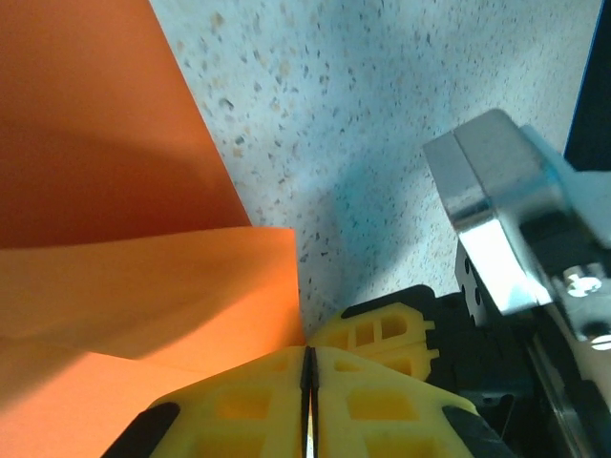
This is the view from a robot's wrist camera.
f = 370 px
Operator: the camera and the surface at (304, 334) less than 10 centimetres apart? True or false?
Robot: False
Operator: What depth would a depth sensor at the camera report for the surface at (89, 241)?
Robot: 8.0 centimetres
Operator: Estimate the camera's range to the surface at (200, 79).
Robot: 9.1 centimetres
Operator: Guess how far the surface at (36, 248) is from the lens.
Robot: 7.3 centimetres
Operator: Check which of the surface at (294, 125) and the surface at (18, 178) is farther from the camera.
Robot: The surface at (294, 125)
Operator: More than 30 centimetres between the camera and the surface at (307, 319)? True or false?
Robot: False
